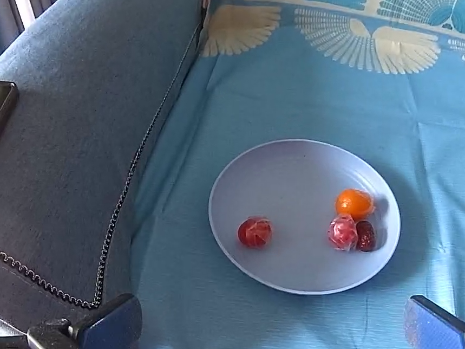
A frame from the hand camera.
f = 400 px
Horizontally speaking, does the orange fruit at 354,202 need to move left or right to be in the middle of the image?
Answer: left
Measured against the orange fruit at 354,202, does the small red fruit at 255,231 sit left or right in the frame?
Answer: left
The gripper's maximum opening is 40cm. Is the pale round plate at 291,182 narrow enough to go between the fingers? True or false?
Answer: true
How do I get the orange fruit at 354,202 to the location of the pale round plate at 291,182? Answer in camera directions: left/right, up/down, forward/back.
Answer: left 6.3cm, up 2.1cm, forward 3.9cm
